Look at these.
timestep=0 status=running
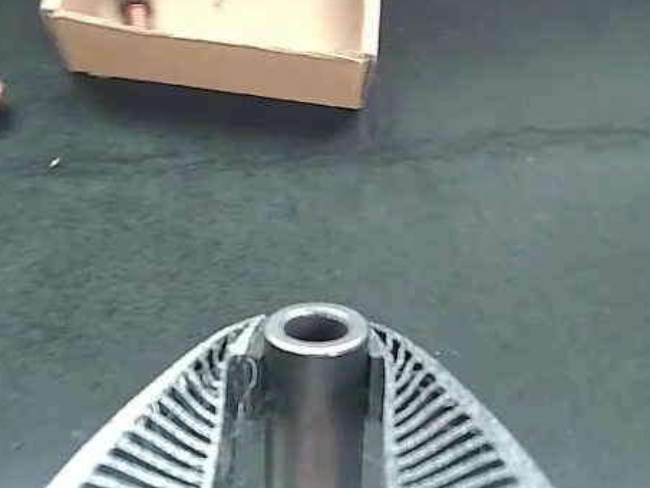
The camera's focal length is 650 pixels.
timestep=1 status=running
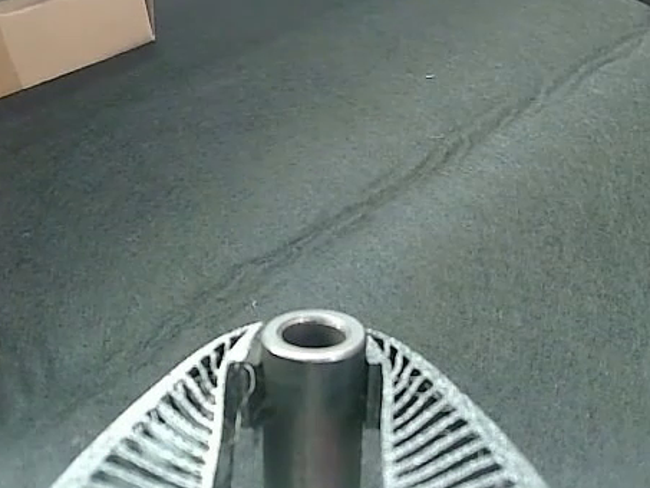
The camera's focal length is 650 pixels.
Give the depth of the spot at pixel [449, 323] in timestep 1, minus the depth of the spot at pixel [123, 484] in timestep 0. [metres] 0.165 m
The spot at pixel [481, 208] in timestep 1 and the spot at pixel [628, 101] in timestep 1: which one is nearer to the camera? The spot at pixel [481, 208] in timestep 1
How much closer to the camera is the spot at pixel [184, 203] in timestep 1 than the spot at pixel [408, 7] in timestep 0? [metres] 0.094 m
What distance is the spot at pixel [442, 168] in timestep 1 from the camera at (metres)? Approx. 0.314 m
